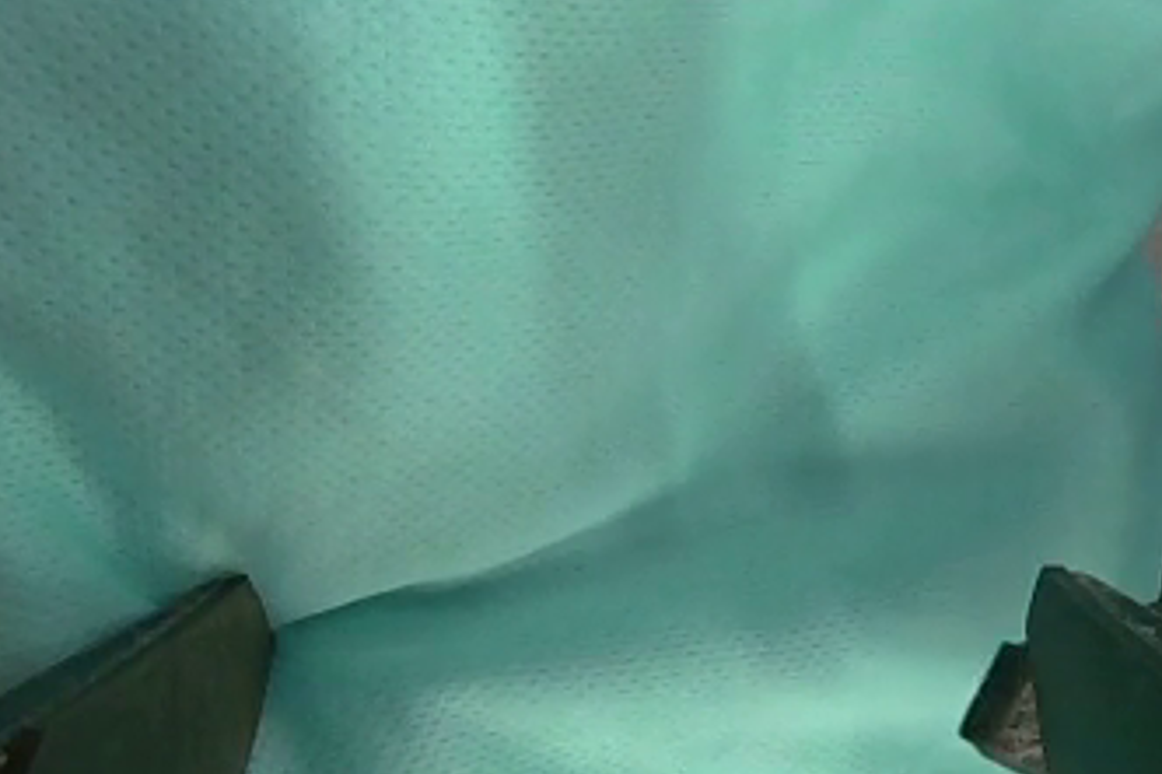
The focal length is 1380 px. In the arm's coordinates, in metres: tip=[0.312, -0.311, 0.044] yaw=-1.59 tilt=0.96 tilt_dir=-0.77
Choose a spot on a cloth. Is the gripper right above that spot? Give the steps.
Cloth: pixel (509, 99)
Spot straight below the gripper: (539, 574)
Offset right in the picture ~ -0.012 m
Offset up in the picture ~ 0.054 m
Picture right, in the arm's axes = (cos(yaw), sin(yaw)) = (cos(-1.59), sin(-1.59)) = (-0.019, -1.000)
Picture up, in the arm's axes = (-sin(yaw), cos(yaw)) = (1.000, -0.019)
Move = offset right * picture right + offset up * picture up = -0.012 * (-0.019, -1.000) + 0.054 * (1.000, -0.019) = (0.054, 0.011) m
Goal = tip + move = (0.312, -0.311) + (0.054, 0.011) = (0.366, -0.300) m
Length of the move = sqrt(0.054**2 + 0.011**2) = 0.055 m
Lined up (within 0.02 m)? 0.055 >= 0.02, so no
